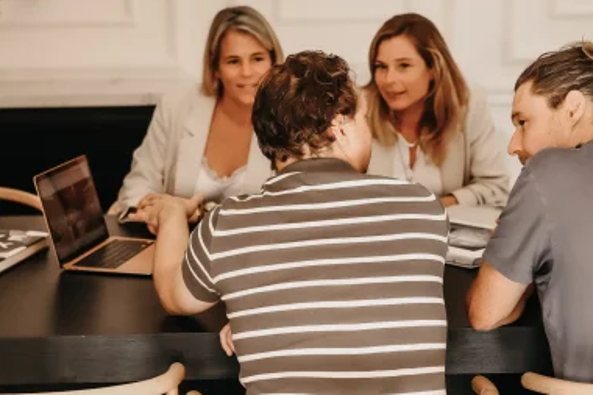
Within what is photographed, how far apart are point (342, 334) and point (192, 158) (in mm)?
1508

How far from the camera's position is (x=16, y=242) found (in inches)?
96.2

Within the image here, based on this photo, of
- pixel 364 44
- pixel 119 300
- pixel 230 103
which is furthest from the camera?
pixel 364 44

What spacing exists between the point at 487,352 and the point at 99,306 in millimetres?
685

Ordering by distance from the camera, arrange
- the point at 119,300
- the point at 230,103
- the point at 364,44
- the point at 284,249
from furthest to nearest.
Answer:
the point at 364,44 > the point at 230,103 > the point at 119,300 > the point at 284,249

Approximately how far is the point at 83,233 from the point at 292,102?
76 centimetres

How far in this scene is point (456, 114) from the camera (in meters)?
3.12

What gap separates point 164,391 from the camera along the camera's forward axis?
170cm

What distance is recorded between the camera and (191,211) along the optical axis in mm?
2650

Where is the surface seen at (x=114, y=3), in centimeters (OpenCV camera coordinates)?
(-60, -64, 386)

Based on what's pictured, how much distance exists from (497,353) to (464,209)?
642 millimetres

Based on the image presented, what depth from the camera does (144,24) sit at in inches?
152

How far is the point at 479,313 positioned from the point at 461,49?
6.95ft

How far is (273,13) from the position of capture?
385cm

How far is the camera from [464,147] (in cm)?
316

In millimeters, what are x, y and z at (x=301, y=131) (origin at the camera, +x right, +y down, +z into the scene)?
(9, -102, 1798)

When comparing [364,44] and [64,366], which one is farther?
[364,44]

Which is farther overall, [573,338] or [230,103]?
[230,103]

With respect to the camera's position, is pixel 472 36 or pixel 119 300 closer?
pixel 119 300

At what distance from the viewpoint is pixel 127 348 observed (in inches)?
75.9

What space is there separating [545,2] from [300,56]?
2.19 m

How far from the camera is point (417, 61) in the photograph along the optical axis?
306cm

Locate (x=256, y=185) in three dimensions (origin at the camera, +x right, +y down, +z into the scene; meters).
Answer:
(-0.10, -0.03, 3.03)
